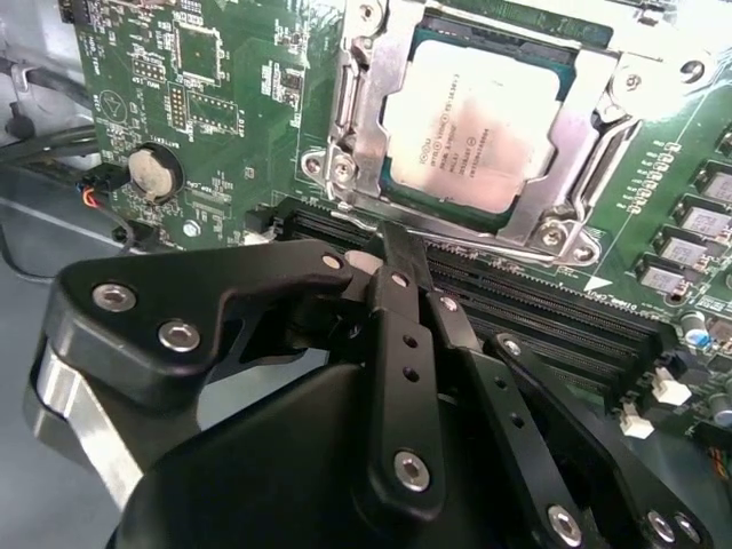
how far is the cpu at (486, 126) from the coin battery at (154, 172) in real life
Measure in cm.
12.8cm
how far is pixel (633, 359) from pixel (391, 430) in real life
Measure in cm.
12.5cm
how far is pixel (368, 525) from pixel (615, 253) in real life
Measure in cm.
12.0cm
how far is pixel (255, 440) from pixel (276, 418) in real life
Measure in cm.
0.6cm
